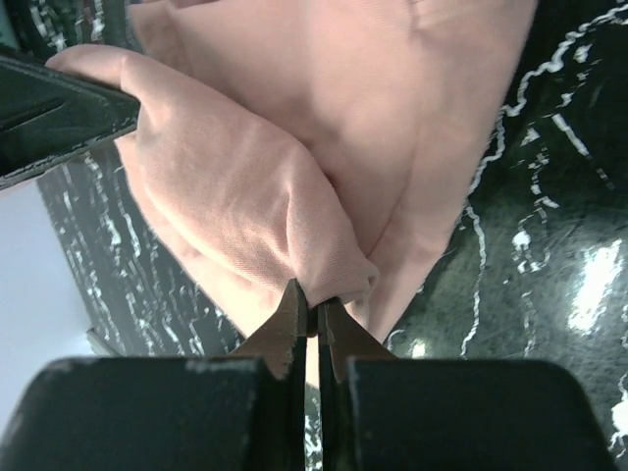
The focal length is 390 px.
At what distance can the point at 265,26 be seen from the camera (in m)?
0.174

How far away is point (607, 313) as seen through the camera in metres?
0.148

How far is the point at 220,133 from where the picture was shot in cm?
17.2

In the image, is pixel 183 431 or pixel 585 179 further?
pixel 585 179

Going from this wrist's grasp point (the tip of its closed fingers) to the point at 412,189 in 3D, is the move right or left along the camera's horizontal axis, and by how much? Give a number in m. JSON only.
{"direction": "right", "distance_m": 0.043}

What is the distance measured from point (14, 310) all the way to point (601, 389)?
82.9 centimetres

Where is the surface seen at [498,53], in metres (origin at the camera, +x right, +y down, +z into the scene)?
(0.062, -0.064, 0.130)

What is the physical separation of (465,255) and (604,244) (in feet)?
0.174

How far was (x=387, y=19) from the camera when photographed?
0.458ft

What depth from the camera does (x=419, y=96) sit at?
147 mm

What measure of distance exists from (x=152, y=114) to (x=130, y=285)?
367 mm

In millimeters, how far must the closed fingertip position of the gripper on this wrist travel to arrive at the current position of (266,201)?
41

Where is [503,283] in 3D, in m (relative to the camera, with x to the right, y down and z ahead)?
(0.083, 0.019, 0.171)

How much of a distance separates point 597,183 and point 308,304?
110 millimetres

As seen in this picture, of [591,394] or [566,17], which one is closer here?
[566,17]

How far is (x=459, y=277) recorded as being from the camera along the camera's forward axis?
0.602 feet

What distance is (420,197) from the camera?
168 millimetres

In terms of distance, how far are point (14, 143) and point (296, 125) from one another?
0.441 ft

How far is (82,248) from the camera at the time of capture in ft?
1.834

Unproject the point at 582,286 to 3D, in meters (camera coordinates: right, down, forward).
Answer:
(0.104, 0.018, 0.150)

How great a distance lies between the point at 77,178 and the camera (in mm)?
461

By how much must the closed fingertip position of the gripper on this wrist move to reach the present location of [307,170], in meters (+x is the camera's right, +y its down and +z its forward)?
(-0.003, -0.048, 0.012)

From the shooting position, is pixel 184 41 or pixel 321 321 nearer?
pixel 321 321

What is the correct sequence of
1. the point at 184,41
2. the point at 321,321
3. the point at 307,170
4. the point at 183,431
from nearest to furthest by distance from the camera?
the point at 183,431 → the point at 321,321 → the point at 307,170 → the point at 184,41

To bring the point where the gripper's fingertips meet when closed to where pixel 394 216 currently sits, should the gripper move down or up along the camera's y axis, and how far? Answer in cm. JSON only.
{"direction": "up", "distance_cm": 3.0}

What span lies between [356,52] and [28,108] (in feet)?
0.502

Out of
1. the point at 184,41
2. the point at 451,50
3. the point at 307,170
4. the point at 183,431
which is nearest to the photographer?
the point at 183,431
